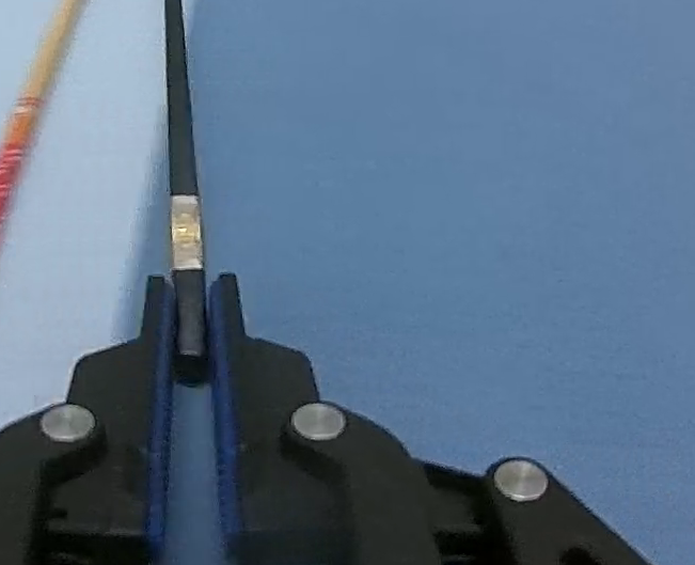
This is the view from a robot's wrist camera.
What depth would a depth sensor at the camera report for the black chopstick located at 173,36?
=> The depth is 7.0 inches.
How far is the surface at 553,280 away from the darker blue mat located at 507,134?
=> ~1.9 inches
what depth is the surface at 516,412 at
=> Depth: 5.2 inches.
What distance is the darker blue mat located at 507,134 from the camera at?
=> It's about 6.9 inches away.
Is the surface at 350,397 less than 3 inches away from where the picture was taken?
=> No
What's the camera depth reading for the surface at 237,161?
=> 6.3 inches, roughly.
Give me the depth of the surface at 471,354.
=> About 5.4 inches from the camera.
Is the surface at 17,375 nearer to the camera than the surface at 553,280, or the other way round?
=> The surface at 17,375 is nearer the lens.
